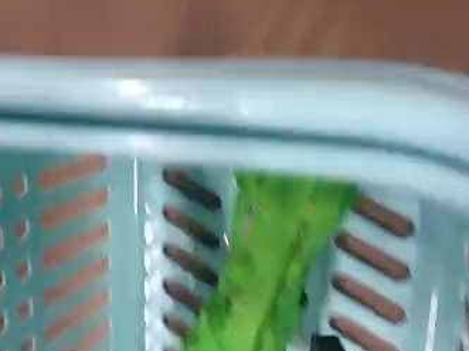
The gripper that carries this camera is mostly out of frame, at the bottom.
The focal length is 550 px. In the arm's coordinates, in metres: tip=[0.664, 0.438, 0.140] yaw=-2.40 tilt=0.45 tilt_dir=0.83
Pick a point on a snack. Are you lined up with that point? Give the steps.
Snack: at (265, 265)
Going straight down, the gripper lands at: (263, 237)
Offset right in the image ≈ 0.001 m
Offset up in the image ≈ -0.013 m
Image right, in the arm's axes = (cos(yaw), sin(yaw)) = (cos(-2.40), sin(-2.40)) = (-0.737, -0.675)
Image up, in the arm's axes = (-sin(yaw), cos(yaw)) = (0.675, -0.737)
Move = offset right · image right + offset up · image up = 0.001 · (-0.737, -0.675) + (-0.013) · (0.675, -0.737) = (-0.010, 0.009) m
New position = tip + move = (0.664, 0.438) + (-0.010, 0.009) = (0.654, 0.447) m
Length of the move = √((-0.010)² + 0.009²) = 0.013 m
Lined up (within 0.02 m)? 0.013 < 0.02, so yes
